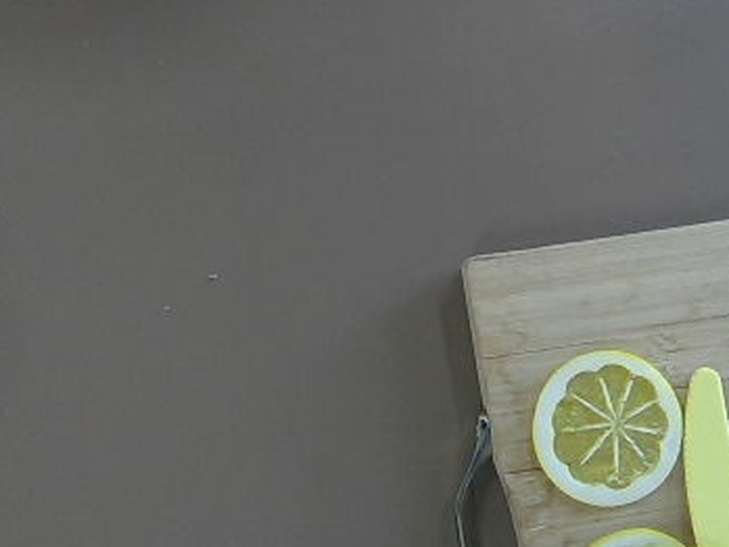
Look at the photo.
Input: depth of point (306, 44)
Output: 15.8 in
Input: If I drew a straight line from point (377, 324) to point (496, 195), how long would it be?
Output: 2.8 in
Input: distance camera point (377, 324)
Output: 15.4 in
